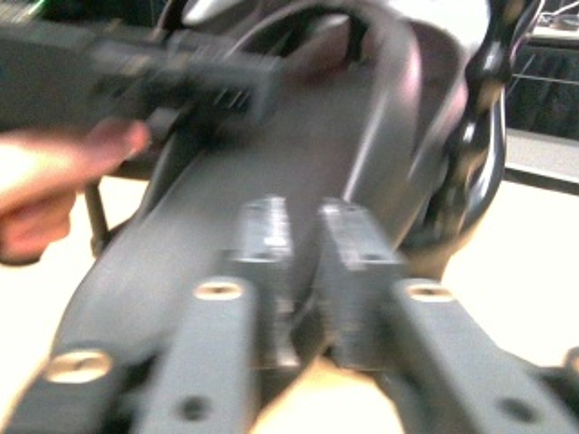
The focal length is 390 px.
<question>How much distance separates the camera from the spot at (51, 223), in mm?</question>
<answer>161 millimeters</answer>
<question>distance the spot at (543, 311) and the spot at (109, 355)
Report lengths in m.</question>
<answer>0.322 meters</answer>
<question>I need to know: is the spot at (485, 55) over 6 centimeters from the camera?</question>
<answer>yes</answer>
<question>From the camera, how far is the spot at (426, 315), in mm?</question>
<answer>63 millimeters</answer>
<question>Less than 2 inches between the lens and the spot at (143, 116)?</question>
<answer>no</answer>
